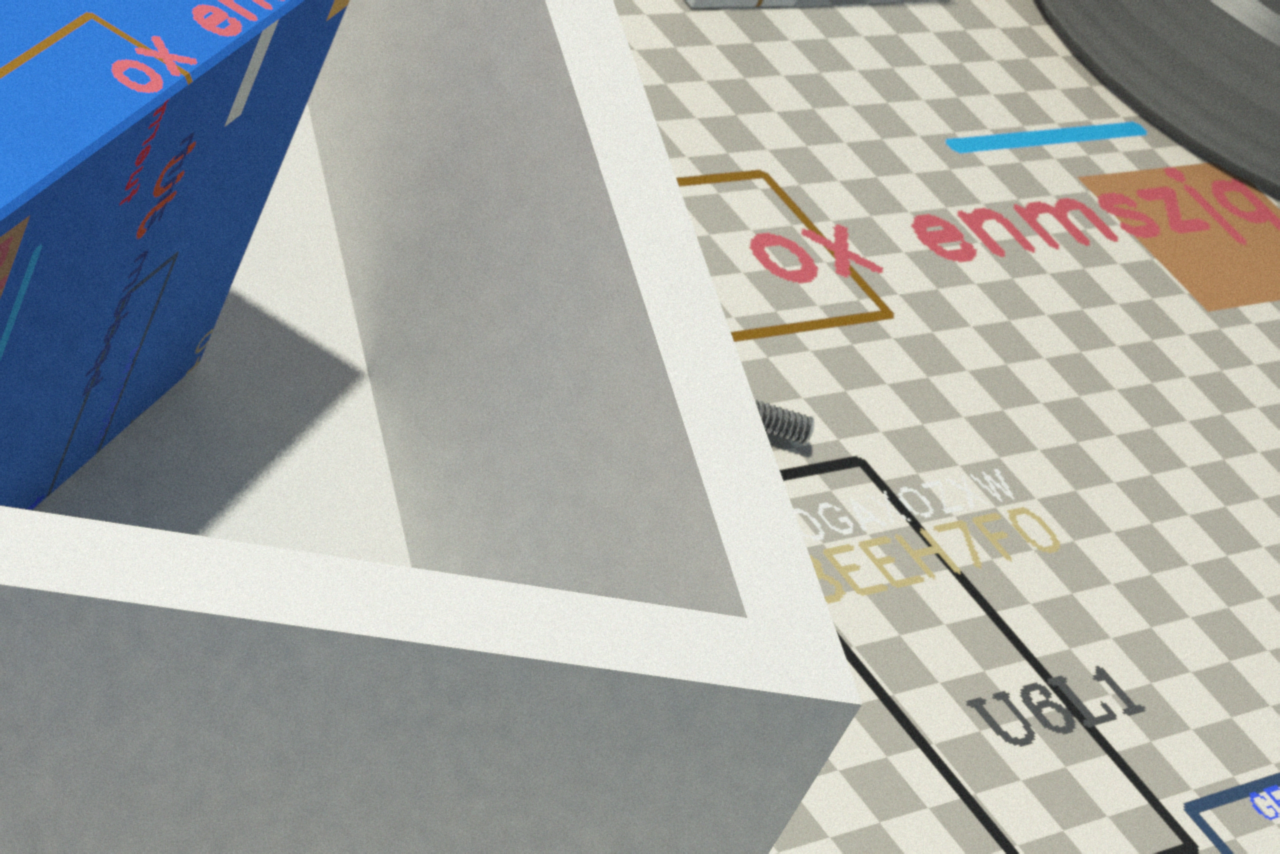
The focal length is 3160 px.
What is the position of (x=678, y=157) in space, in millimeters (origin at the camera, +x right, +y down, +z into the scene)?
(7, -49, 571)

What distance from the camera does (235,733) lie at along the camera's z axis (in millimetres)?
331

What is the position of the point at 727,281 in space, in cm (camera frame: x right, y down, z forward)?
(1.5, -2.5, 54.6)

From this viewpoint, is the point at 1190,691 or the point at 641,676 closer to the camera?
the point at 641,676

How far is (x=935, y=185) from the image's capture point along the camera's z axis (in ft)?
1.97

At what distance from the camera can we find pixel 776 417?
511mm

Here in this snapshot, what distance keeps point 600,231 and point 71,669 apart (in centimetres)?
11.4

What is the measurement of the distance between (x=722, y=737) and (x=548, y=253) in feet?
0.32

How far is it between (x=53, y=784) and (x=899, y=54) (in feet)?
1.13

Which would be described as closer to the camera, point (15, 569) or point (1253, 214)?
point (15, 569)

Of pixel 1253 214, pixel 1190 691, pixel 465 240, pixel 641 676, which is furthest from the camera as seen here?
pixel 1253 214

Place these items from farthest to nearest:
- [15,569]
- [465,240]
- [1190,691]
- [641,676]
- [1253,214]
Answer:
1. [1253,214]
2. [1190,691]
3. [465,240]
4. [641,676]
5. [15,569]

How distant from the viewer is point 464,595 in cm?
33.6

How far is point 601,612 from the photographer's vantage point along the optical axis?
13.49 inches

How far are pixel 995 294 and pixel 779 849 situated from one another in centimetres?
16.7

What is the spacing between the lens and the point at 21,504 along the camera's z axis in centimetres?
42.0

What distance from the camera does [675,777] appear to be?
350 millimetres

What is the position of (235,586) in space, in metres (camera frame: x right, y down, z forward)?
(-0.041, 0.016, 0.322)

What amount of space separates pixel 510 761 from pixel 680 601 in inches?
1.40

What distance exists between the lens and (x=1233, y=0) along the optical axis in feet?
2.09

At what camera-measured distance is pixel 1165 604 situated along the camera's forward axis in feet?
1.72

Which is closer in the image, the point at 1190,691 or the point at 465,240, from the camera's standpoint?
the point at 465,240

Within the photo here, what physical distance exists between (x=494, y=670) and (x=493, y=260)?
0.389 feet
